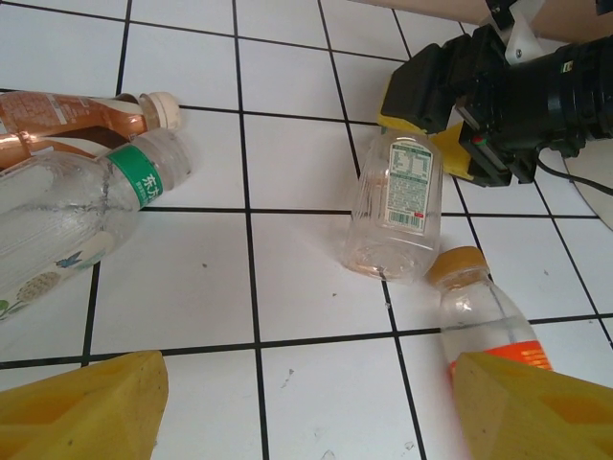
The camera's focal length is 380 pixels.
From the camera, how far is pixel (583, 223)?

It's roughly 379 mm from the lens.

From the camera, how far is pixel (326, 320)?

It's roughly 263 mm from the lens.

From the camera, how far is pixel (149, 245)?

It's roughly 256 mm from the lens.

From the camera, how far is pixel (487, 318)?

It's roughly 247 mm from the lens.

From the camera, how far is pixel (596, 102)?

It's roughly 201 mm from the lens.

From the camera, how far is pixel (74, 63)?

It's roughly 310 mm from the lens.

